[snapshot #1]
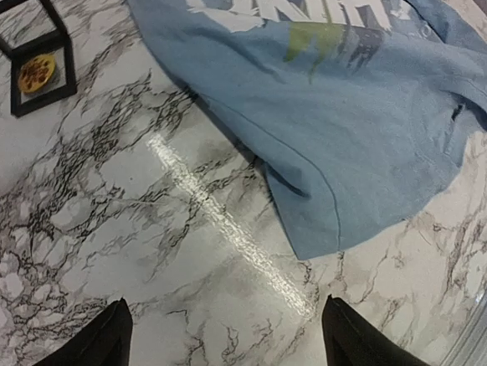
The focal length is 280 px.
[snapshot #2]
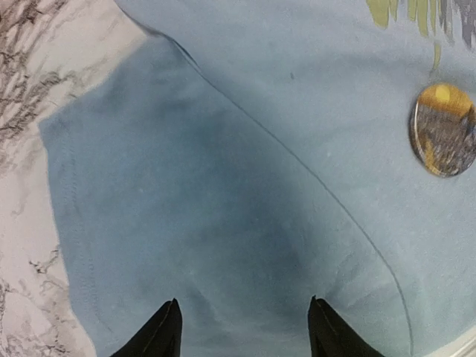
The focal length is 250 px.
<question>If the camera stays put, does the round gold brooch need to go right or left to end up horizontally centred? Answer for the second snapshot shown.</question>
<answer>left</answer>
